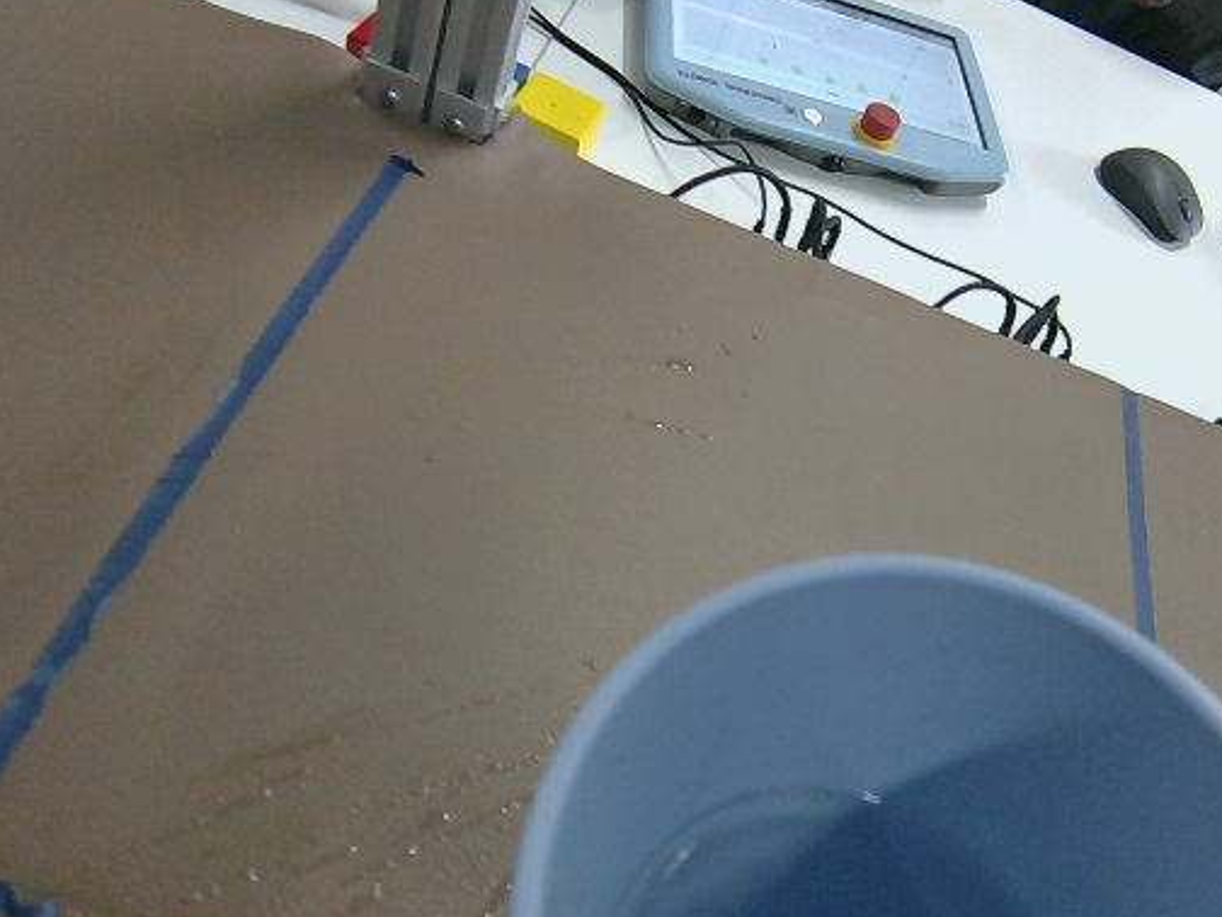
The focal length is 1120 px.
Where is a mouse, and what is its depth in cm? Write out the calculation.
Pixel: (1145, 180)
Edge pixels: (1116, 150), (1195, 233)
Size in pixels = √((1195 - 1116)² + (233 - 150)²) = 115 px
True size ≈ 9.9 cm
Distance from the camera = focal length · true size / size in pixels = 1120 · 9.9 / 115 = 96.4 cm
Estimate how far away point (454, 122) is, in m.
0.534
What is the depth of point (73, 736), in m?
0.326
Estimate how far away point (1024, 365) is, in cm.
60.6
